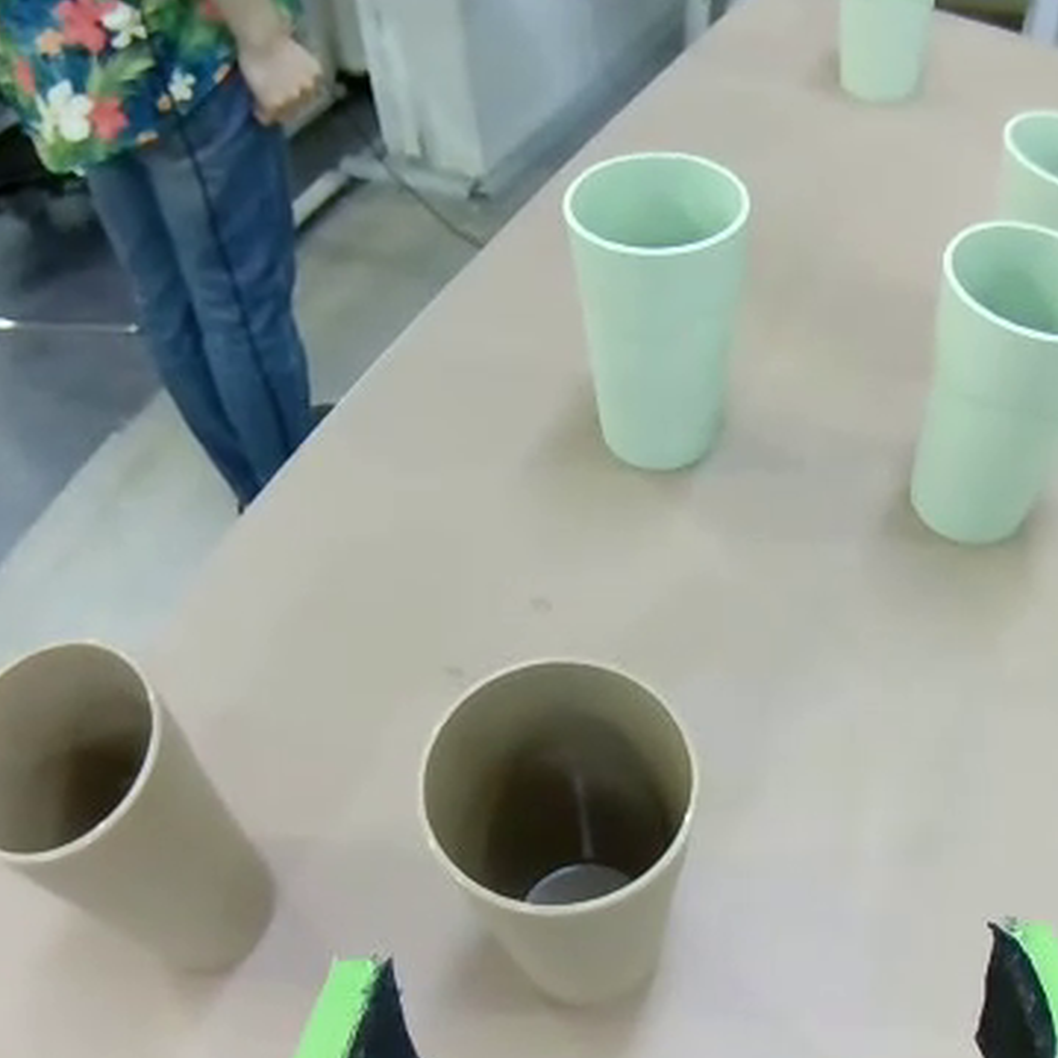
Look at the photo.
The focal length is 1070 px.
The camera is separated from the mint cup near (656, 218) by twenty inches.
The camera is separated from the tan cup near (83, 786) by sixteen inches.
The real-world width of the mint cup near (656, 218) is close to three inches.
